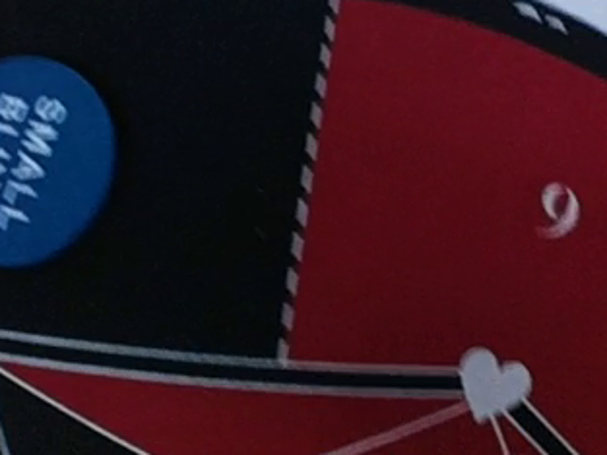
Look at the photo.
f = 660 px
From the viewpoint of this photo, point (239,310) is 13.8cm away.
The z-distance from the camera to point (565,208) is 14.5cm.
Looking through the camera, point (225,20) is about 15.1cm away.
